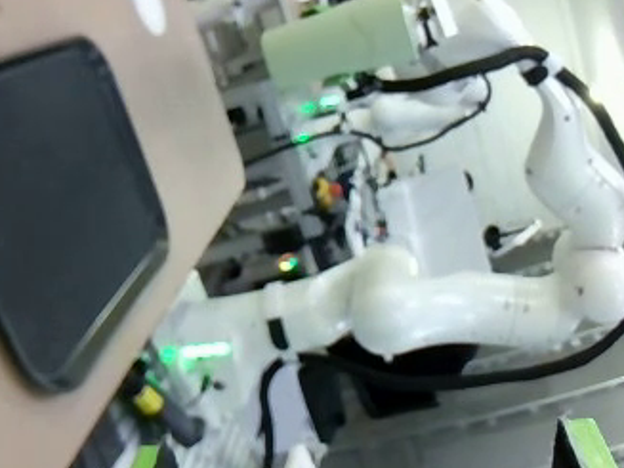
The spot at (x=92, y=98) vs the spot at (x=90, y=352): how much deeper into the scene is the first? 13cm
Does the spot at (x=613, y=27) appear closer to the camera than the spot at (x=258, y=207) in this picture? no
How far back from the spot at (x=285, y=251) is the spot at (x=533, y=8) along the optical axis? 222cm
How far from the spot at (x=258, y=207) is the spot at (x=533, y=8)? 312cm
